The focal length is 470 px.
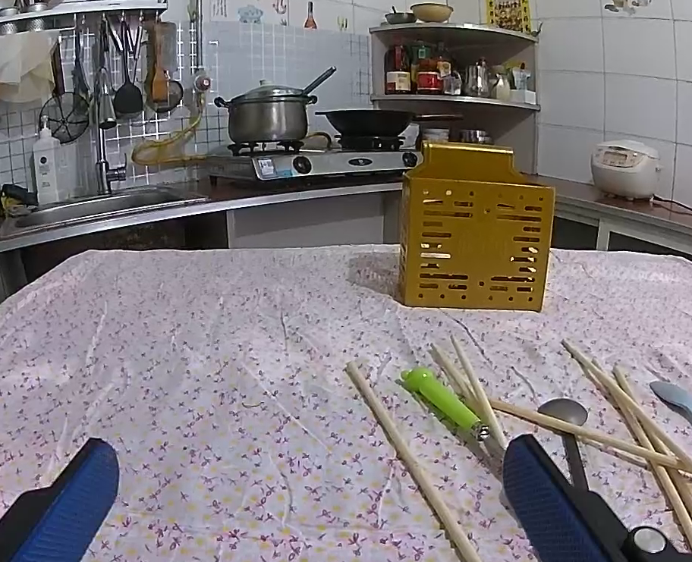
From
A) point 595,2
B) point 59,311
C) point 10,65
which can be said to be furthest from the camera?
point 595,2

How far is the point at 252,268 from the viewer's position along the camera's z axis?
576 millimetres

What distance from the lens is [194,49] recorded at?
56.63 inches

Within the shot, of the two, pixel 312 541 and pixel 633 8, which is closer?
pixel 312 541

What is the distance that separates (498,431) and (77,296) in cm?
44.2

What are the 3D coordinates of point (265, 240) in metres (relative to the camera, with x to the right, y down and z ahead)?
(-0.214, -0.109, 1.237)

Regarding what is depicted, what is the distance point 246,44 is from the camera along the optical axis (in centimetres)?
157.6

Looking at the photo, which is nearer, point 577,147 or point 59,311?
point 59,311

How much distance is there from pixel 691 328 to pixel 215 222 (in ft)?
3.374

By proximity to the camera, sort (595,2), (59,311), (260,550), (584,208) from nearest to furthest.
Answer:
(260,550) < (59,311) < (584,208) < (595,2)

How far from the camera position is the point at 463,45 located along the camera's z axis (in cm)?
195.1

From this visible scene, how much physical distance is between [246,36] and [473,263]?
150.7 cm

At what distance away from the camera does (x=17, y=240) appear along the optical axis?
31.65 inches

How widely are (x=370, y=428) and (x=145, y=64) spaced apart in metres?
1.495

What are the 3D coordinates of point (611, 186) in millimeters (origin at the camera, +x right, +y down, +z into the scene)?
(901, -328, 1388)

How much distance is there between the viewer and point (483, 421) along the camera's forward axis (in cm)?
27.4

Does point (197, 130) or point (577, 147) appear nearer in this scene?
point (197, 130)

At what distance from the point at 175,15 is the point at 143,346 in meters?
1.474

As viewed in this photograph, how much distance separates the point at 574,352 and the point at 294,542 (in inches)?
11.66

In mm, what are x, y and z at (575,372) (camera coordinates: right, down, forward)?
(189, 72, 346)

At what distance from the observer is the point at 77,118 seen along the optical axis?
125.9 cm

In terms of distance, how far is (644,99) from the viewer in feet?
4.862

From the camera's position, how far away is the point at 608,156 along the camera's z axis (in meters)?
1.368
